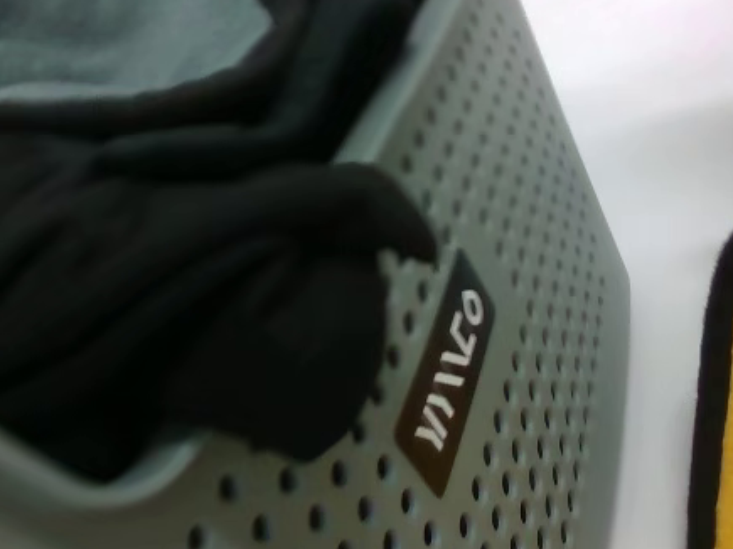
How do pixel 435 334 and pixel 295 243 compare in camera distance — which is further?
pixel 435 334

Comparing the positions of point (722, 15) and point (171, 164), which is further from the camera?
point (722, 15)

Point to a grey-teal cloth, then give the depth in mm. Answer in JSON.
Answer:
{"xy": [85, 22], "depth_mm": 289}

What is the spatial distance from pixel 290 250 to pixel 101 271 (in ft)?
0.088

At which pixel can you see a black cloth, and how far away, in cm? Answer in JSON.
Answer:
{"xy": [117, 292], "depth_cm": 13.0}

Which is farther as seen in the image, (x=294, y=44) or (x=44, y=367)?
(x=294, y=44)

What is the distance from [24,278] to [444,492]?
0.113 metres

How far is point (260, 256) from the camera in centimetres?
13.9

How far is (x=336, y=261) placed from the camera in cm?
15.1

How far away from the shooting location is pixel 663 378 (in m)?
0.343

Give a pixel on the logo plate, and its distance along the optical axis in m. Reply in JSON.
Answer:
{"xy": [445, 376], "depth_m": 0.220}

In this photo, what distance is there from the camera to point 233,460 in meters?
0.159

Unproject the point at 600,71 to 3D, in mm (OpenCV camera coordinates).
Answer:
(116, -100, 526)

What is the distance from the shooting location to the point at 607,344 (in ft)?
1.052

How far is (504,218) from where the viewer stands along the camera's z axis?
258 millimetres

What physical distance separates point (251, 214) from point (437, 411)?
0.089m

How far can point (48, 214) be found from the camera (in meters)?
0.134

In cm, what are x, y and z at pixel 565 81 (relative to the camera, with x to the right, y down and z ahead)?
(10.0, -9.7, 53.4)

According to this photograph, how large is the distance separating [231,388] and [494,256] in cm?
12.4

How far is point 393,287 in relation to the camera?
20.4cm
